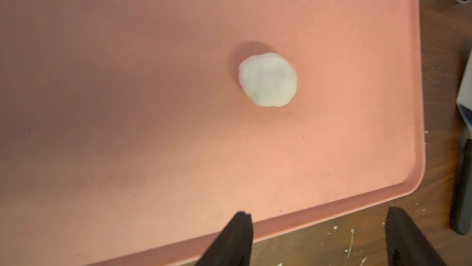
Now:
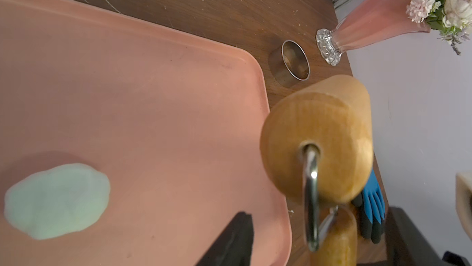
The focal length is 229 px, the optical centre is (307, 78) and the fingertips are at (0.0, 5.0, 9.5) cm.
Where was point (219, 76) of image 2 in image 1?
out of view
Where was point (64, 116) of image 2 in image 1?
[264, 13]
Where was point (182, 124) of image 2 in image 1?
[341, 36]
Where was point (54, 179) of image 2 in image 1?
[266, 62]
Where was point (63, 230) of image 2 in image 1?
[271, 102]
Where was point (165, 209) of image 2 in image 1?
[328, 108]
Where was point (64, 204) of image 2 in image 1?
[273, 83]
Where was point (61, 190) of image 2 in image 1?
[271, 72]
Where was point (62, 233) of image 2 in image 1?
[270, 105]
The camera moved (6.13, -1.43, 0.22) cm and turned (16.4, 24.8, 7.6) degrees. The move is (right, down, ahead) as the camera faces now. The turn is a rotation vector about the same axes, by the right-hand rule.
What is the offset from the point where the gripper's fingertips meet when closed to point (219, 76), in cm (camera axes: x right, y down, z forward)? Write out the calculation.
Same point in image 1: out of view, so can't triangulate
Estimated depth ≈ 30.4 cm
Right of the camera = (x - centre x) · depth / focal length = (219 - 307) · 30.4 / 229 = -11.7 cm
Down from the camera = (y - centre y) · depth / focal length = (76 - 78) · 30.4 / 229 = -0.3 cm
From the fingertips = (right, down, depth) - fingertips = (-11.7, -0.3, 30.4) - (0.0, 5.0, 9.5) = (-11.7, -5.3, 20.9) cm
Is that point where the fingertips would close? no
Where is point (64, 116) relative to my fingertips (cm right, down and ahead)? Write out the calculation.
Same point in image 1: (264, 13)
Lens distortion: small
With the camera's turn undone = (264, 13) rotated by (-16.4, -24.8, -7.6) degrees = (142, 90)
Parallax in x = 142 - 64 = 78 px
Pixels from centre = 142 - 307 = -165 px
Depth = (focal length · move right - pixels from centre · move ahead) / parallax = (229 · 6.13 - (-165) · 0.22) / 78 = (1403.77 - (-36.3)) / 78 = 1440.07 / 78 = 18.5 cm
Right of the camera ≈ -19.8 cm
Down from the camera ≈ 2.9 cm
From the fingertips = (right, down, depth) - fingertips = (-19.8, 2.9, 18.5) - (0.0, 5.0, 9.5) = (-19.8, -2.1, 9.0) cm
Is that point where the fingertips would close? no
